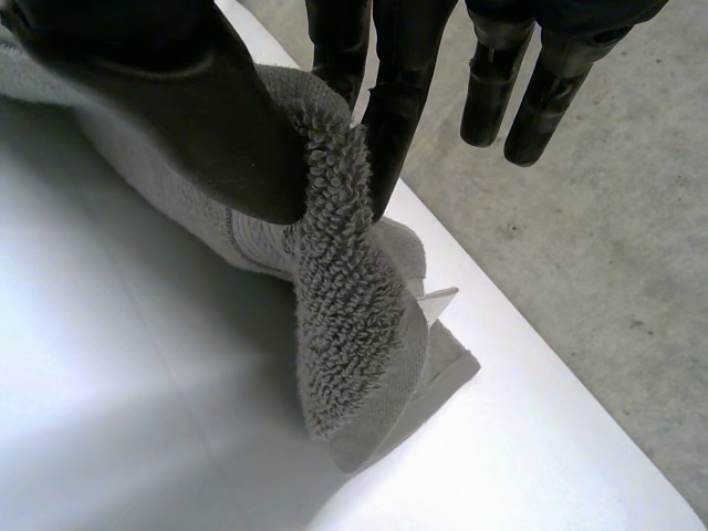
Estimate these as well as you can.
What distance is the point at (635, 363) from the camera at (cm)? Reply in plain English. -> The point at (635, 363) appears at a camera distance of 56.7 centimeters.
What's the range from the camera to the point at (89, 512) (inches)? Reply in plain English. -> Seen from the camera, the point at (89, 512) lies at a depth of 6.1 inches.
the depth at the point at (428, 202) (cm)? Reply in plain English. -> Seen from the camera, the point at (428, 202) lies at a depth of 72.4 centimeters.
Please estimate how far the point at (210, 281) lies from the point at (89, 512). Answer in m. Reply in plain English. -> The 3D distance between the point at (210, 281) and the point at (89, 512) comes to 0.144 meters.
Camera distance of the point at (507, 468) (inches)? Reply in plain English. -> The point at (507, 468) has a depth from the camera of 13.0 inches.
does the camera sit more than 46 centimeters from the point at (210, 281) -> no
